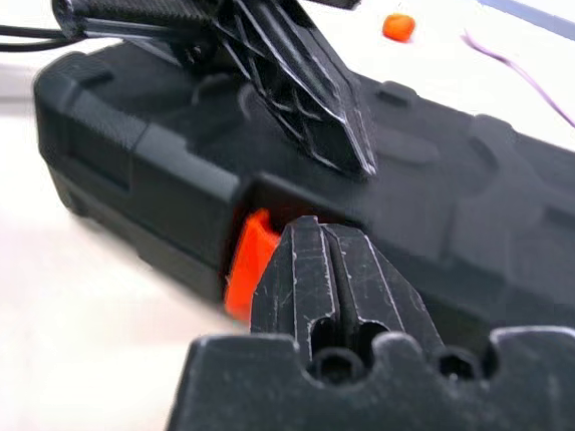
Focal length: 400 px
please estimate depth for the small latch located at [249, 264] 11.9 cm
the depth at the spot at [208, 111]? 14.6 cm
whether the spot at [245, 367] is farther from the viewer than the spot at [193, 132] no
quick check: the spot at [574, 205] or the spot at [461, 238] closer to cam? the spot at [461, 238]
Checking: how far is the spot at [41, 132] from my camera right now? 15.0 cm
